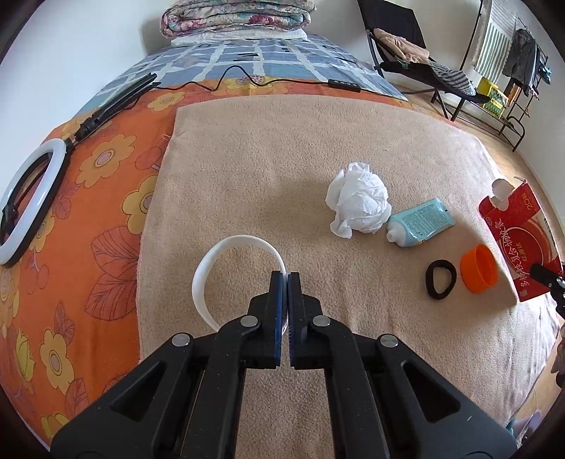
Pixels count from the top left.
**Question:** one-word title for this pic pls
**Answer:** Bedroom

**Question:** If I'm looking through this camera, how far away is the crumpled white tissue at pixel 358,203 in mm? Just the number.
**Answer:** 147

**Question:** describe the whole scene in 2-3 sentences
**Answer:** A beige cloth lies over an orange floral fabric, with a few small items scattered on it, including a white crumpled thing, a light blue tube, a black loop and an orange ring-like piece. A dark gripper reaches in from the bottom, and a red item is being held at the right edge. Behind are blue patterned bedding, a folded quilt, a black reclining chair and a rack with clothes.

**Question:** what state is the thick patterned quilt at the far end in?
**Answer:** folded up in layers

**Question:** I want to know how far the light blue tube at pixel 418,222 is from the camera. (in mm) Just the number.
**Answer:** 172

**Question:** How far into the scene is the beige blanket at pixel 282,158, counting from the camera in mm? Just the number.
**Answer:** 206

